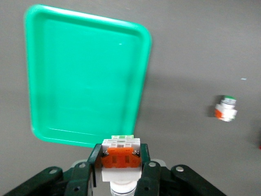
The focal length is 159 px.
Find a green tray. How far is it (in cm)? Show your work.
Location: (85, 77)
Edges: (66, 144), (91, 14)
Span in pixels = √((91 − 66)² + (144 − 14)²) = 132 px
Real span ≈ 33.2 cm
Depth = focal length × real span / span in pixels = 159 × 33.2 / 132 = 40.0 cm
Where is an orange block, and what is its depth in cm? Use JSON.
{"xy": [121, 159], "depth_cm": 14.1}
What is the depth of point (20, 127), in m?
0.444
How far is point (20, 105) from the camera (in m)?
0.418
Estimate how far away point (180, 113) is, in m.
0.438
